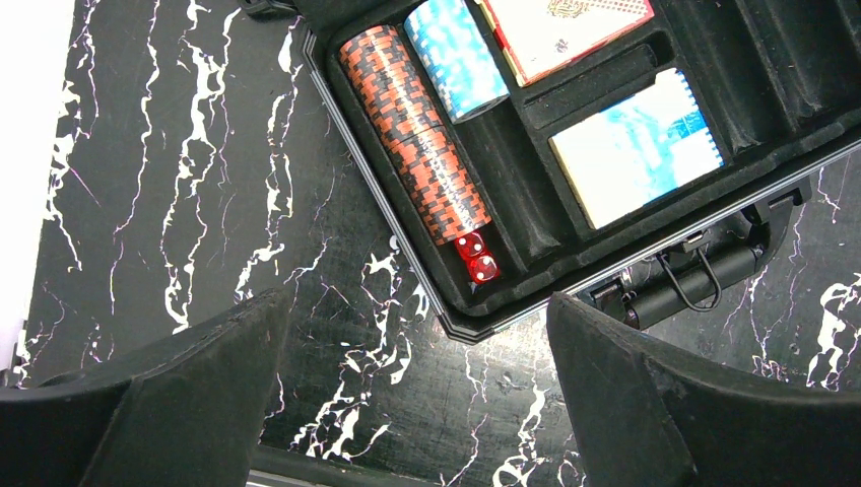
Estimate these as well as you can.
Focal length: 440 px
fingertips → the black case at column 764, row 53 (metres): 0.285
distance from fingertips to the red die at column 470, row 242 (metres): 0.141
